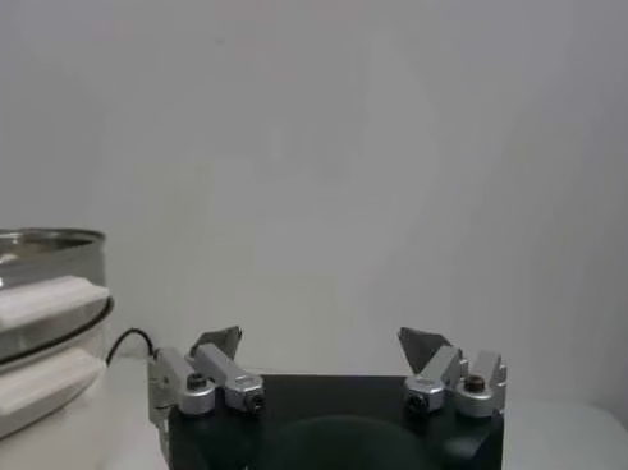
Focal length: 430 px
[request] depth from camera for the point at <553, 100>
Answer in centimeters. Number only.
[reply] 48.3
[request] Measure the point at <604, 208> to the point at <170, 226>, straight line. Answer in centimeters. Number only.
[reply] 55.4
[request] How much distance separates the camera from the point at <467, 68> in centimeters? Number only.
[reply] 49.8
